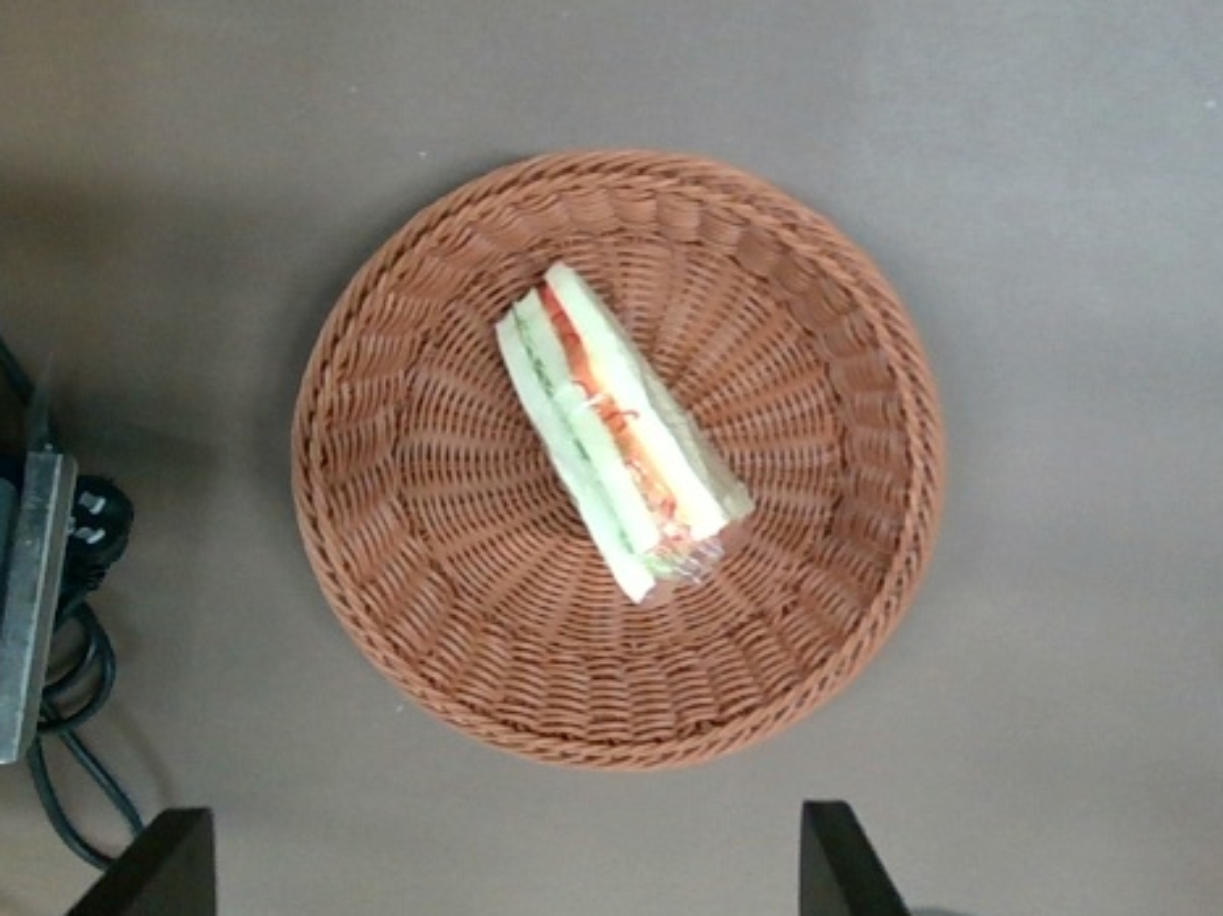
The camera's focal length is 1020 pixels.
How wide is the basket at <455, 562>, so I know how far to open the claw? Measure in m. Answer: 0.291 m
